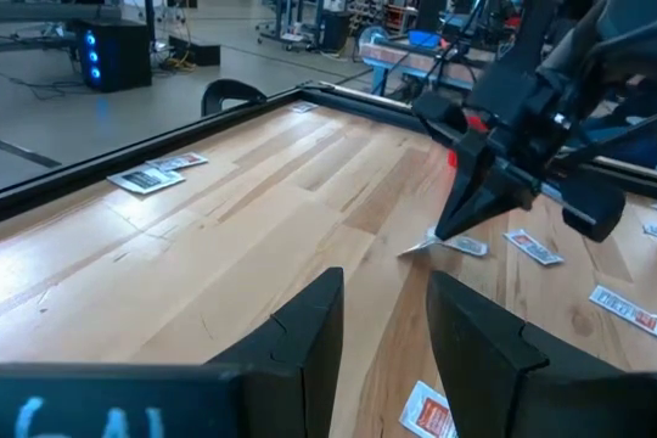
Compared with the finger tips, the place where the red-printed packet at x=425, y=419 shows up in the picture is lower.
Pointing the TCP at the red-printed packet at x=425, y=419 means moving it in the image down.
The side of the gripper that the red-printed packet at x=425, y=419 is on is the right.
